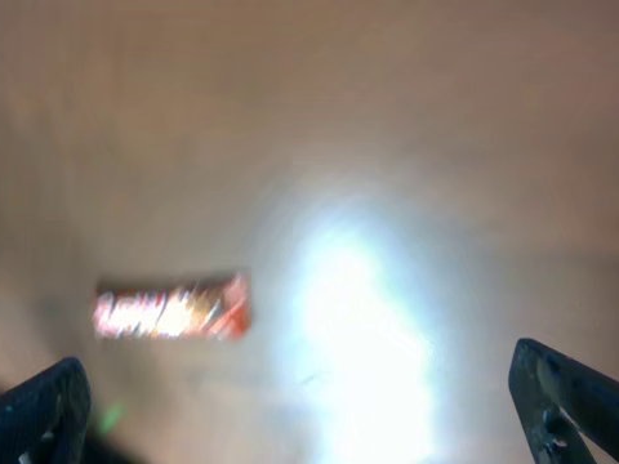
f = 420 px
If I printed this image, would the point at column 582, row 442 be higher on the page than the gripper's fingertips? No.
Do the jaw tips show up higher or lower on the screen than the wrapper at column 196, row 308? The jaw tips are lower in the picture.
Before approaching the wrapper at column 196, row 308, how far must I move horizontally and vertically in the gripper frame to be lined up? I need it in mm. To center the wrapper at column 196, row 308 on the tool axis, the gripper moves 87 mm left and 154 mm down.
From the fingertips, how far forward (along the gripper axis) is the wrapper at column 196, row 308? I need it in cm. Close to 24.8 cm.
